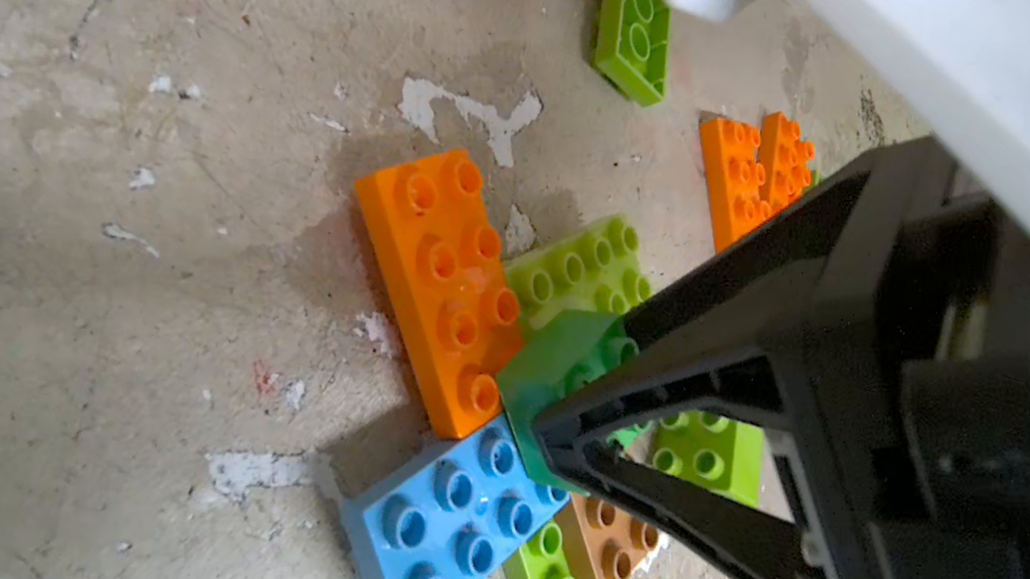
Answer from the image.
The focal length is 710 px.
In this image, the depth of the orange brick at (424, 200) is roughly 175 mm.
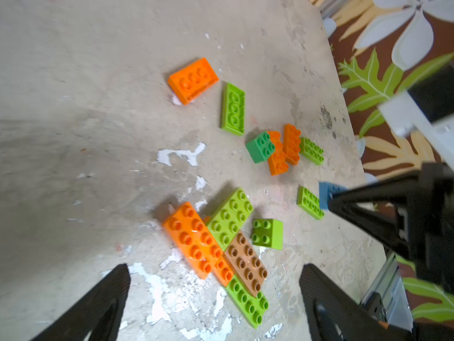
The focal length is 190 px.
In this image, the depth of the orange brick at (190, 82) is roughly 221 mm.
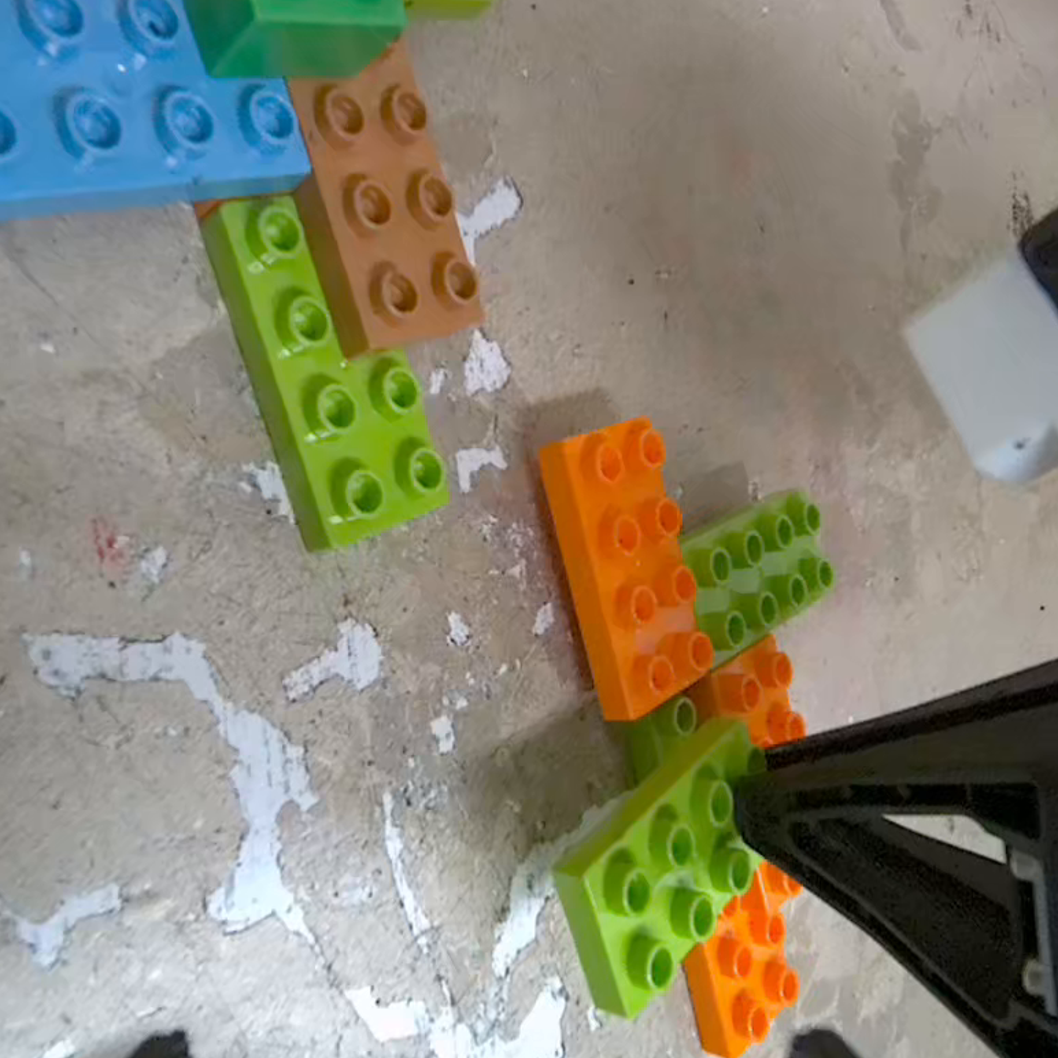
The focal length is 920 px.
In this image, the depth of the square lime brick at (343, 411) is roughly 179 mm.
